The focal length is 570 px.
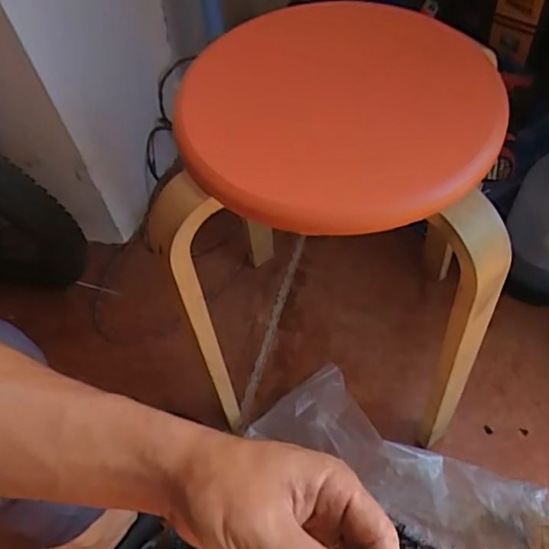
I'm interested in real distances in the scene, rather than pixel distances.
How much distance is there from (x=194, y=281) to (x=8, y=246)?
405 mm

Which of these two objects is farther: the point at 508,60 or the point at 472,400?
the point at 508,60

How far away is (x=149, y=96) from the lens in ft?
3.156

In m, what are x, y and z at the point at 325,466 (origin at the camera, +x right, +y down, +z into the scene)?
(0.025, 0.093, 0.272)

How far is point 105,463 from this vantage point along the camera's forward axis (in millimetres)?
288

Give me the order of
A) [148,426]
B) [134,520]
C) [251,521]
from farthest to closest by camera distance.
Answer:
[134,520]
[148,426]
[251,521]

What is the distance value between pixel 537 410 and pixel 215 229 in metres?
0.572

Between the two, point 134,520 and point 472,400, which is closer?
point 134,520

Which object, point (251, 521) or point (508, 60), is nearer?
point (251, 521)

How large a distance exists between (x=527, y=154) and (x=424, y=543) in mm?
567

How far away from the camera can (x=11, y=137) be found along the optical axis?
2.652ft

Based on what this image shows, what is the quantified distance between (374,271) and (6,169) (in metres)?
0.553

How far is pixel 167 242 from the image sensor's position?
1.601 feet

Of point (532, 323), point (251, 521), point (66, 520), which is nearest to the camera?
point (251, 521)

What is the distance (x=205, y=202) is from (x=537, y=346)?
1.952 ft

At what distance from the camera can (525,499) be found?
25.02 inches

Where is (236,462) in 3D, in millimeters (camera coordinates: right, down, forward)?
(-18, 89, 270)

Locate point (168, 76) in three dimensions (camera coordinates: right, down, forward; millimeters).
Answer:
(-166, -312, 937)

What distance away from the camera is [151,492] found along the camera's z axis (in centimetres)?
28.6

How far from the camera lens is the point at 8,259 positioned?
0.844m

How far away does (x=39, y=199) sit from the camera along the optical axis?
2.116 feet

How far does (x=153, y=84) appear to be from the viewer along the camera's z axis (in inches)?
37.53

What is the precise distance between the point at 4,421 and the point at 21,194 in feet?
1.328
